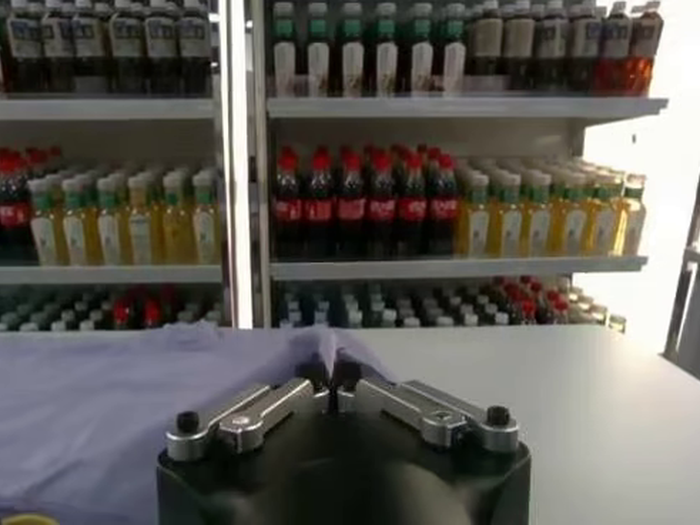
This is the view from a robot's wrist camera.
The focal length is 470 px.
Query: The shirt @ 42,415 is how far from the point at 375,113? [metres] No need to be exact.
Result: About 0.84 metres apart.
Query: Depth of the shirt @ 42,415 from the viewer? [metres] No need to be exact.
Result: I'd say 0.37 metres.
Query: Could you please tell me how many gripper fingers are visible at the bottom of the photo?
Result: Two gripper fingers
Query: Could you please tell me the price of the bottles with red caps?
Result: I'm sorry, but the price of those bottles can't be told from this photo.
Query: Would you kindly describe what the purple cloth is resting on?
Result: It is resting on a plain, light-coloured tabletop.
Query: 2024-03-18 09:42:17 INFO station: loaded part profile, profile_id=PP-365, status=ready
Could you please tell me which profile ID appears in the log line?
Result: PP-365
